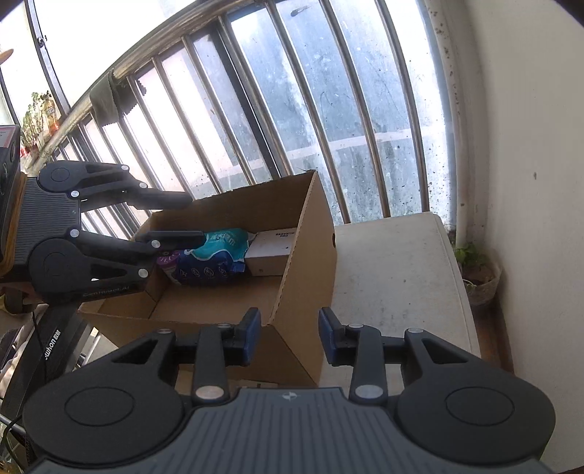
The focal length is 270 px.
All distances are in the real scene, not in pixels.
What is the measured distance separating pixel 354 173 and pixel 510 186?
47.5cm

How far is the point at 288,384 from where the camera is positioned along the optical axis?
23.8 cm

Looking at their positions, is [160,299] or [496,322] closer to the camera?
[160,299]

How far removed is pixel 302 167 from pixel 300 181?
1.752ft

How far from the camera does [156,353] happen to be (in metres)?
0.068

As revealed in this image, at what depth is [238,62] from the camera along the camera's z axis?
649mm

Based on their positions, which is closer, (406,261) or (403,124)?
(406,261)

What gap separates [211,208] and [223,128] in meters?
0.487

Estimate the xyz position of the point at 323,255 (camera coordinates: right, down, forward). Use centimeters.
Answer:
(3.4, 1.0, 30.4)

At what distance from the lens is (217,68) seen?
2.207 feet

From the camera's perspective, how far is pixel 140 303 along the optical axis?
380 mm

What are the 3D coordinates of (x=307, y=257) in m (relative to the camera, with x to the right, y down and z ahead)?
(0.013, 0.011, 0.253)

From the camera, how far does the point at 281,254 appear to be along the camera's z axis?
0.344m

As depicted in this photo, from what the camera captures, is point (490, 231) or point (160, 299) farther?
point (490, 231)

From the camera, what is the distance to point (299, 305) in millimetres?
215

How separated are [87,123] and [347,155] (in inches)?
42.19

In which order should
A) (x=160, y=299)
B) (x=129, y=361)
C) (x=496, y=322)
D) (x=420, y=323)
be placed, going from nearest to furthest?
(x=129, y=361) → (x=420, y=323) → (x=160, y=299) → (x=496, y=322)

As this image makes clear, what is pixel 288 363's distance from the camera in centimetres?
20.3

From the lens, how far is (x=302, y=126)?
2.483ft

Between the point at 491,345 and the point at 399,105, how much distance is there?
75.4cm

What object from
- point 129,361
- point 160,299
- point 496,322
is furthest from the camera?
point 496,322

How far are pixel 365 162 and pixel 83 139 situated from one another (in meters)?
1.178

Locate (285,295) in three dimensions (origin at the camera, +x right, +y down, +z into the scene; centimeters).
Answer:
(-0.6, 3.6, 19.5)
